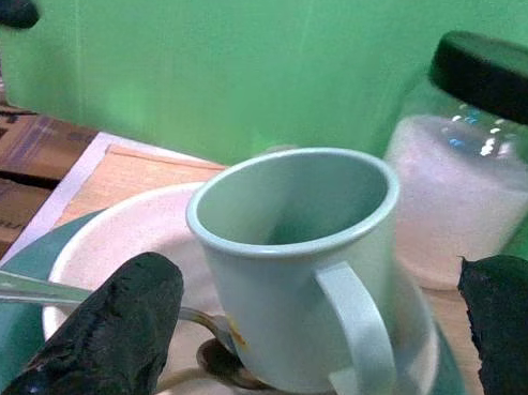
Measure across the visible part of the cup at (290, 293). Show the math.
True size ≈ 10.5 cm
Edges: (289, 391), (293, 149)
Size in pixels = √((293 - 289)² + (391 - 149)²) = 242 px
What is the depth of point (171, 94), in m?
0.37
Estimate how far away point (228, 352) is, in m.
0.20
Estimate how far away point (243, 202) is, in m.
0.20
